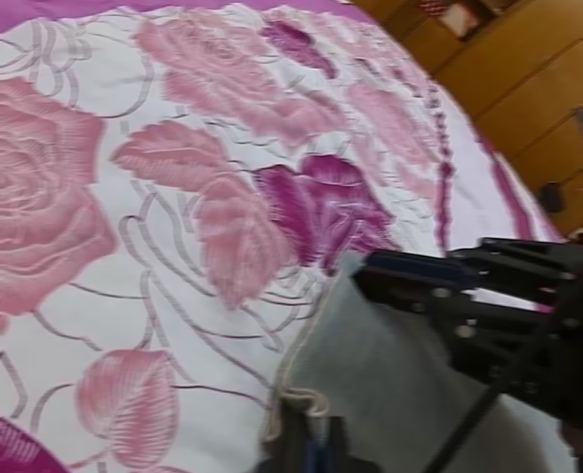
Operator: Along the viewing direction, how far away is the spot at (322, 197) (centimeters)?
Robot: 21 cm
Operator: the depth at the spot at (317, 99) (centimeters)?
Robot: 31 cm
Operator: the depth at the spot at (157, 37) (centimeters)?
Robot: 20 cm
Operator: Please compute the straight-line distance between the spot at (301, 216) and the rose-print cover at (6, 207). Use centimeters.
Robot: 13 cm
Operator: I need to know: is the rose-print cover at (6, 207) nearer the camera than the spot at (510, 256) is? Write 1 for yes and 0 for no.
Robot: 1
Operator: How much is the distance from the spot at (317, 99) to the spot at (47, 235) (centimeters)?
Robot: 25 cm
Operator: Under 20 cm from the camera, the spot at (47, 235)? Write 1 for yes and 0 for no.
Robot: 1
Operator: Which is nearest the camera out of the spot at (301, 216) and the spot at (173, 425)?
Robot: the spot at (173, 425)
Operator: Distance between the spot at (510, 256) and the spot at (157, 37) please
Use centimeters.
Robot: 24 cm
